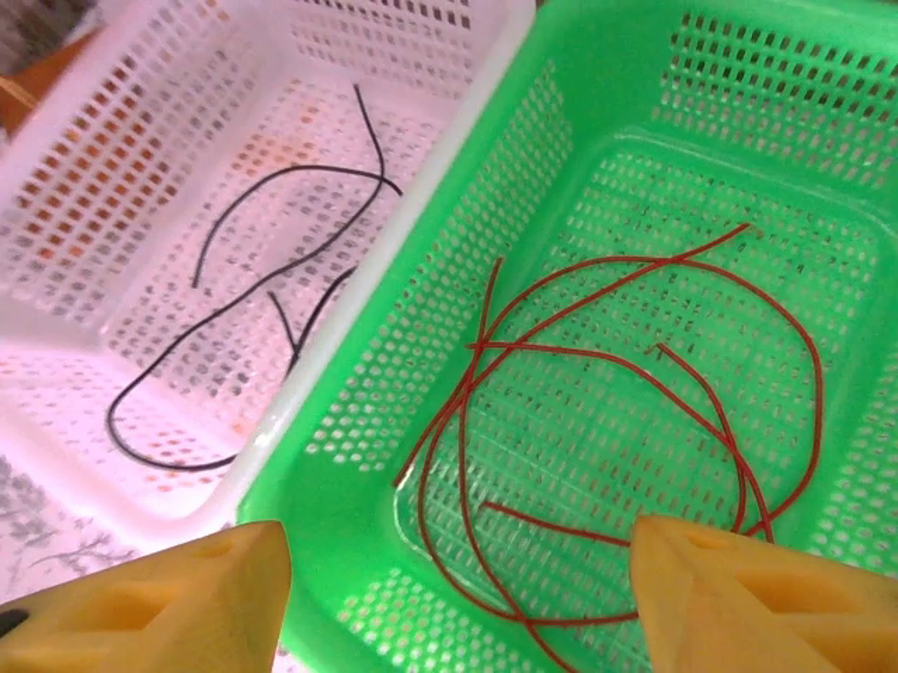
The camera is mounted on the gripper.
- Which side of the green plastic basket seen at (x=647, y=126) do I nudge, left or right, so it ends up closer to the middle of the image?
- right
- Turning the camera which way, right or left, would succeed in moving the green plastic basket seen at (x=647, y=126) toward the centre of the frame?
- right
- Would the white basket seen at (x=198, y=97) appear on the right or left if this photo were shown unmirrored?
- left
